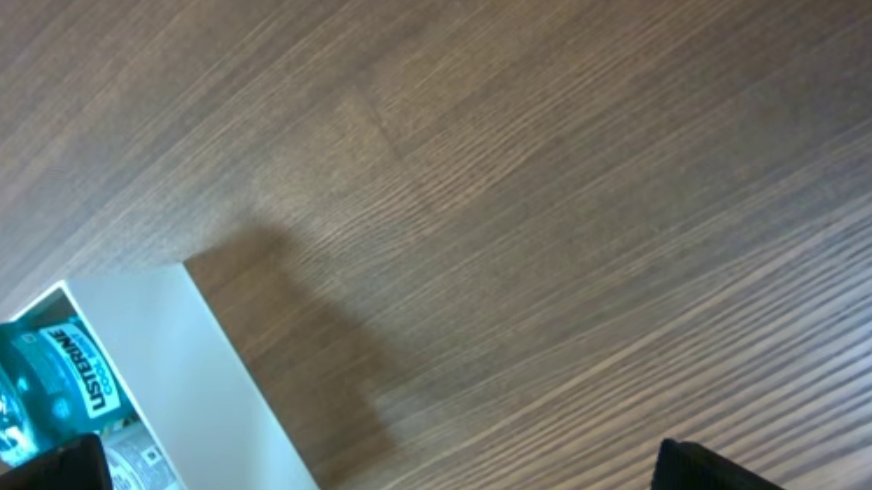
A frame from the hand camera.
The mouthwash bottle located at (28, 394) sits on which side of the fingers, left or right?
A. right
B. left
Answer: B
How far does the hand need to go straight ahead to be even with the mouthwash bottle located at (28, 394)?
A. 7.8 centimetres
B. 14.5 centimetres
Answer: B
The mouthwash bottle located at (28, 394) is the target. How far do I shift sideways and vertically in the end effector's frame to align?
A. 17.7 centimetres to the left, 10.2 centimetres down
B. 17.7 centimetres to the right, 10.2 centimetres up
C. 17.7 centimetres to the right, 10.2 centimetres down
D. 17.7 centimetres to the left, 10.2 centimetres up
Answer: A
